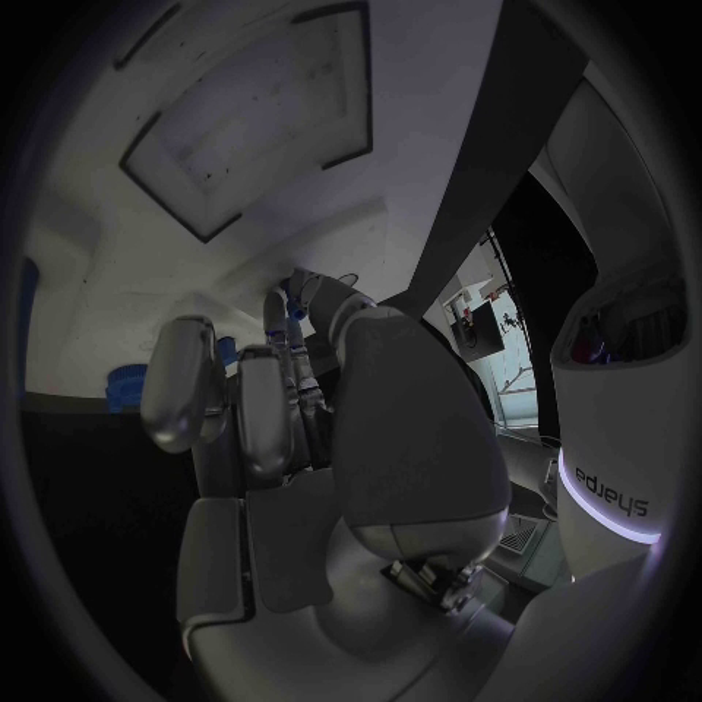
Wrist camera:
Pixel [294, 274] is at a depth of 4.7 inches.
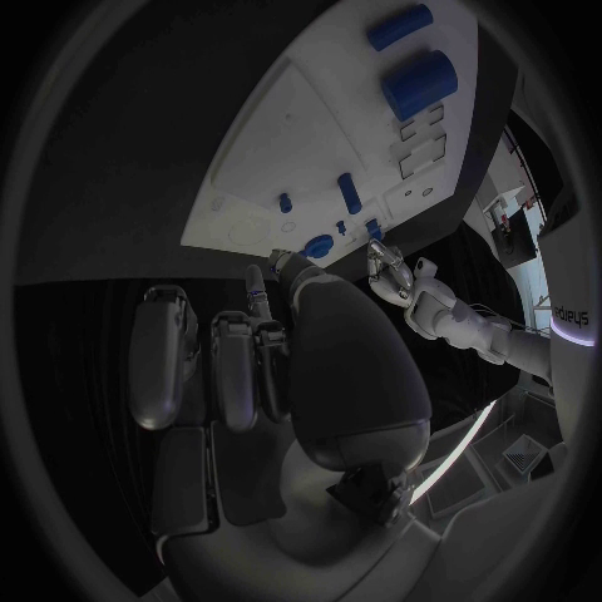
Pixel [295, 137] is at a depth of 4.4 inches.
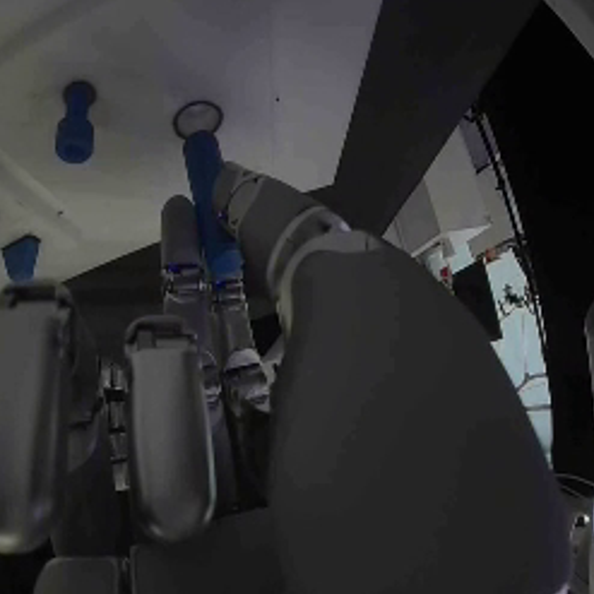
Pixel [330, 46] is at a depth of 5.0 inches.
